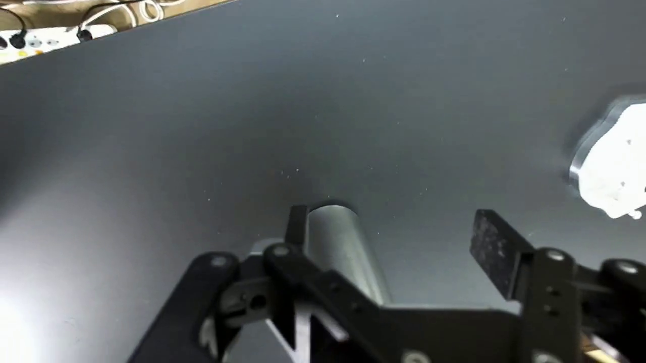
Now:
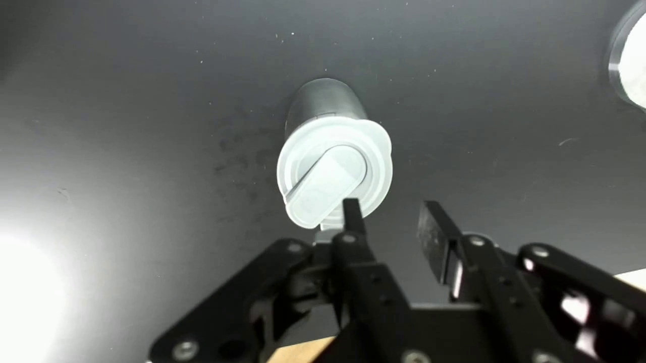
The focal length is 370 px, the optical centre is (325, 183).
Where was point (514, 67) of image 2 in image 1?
[494, 178]
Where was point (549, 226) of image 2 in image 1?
hidden
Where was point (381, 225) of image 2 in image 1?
hidden
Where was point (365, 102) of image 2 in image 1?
[365, 218]
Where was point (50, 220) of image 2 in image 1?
[57, 347]
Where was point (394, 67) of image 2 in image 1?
[391, 187]
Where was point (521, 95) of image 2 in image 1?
[499, 198]
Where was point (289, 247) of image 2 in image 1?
on the gripper
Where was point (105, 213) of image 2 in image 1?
[115, 334]
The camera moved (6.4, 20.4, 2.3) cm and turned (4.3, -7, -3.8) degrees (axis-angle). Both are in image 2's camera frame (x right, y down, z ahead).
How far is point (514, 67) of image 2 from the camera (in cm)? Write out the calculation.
Match in image 1: (494, 178)
Lens distortion: small
Corrected for the turn = (494, 178) rotated by (-4.3, 7, 3.8) degrees = (552, 220)
Shift in y = 220 - 67 = 153 px
Pixels from centre = 220 - 183 = 37 px
Depth = (focal length * move down - pixels from centre * move ahead) / shift = (370 * 20.4 - 37 * 2.3) / 153 = (7548 - 85.1) / 153 = 7462.9 / 153 = 48.8 cm
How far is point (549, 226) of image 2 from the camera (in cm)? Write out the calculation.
Match in image 1: hidden, so can't triangulate
Estimated depth ~ 57.9 cm
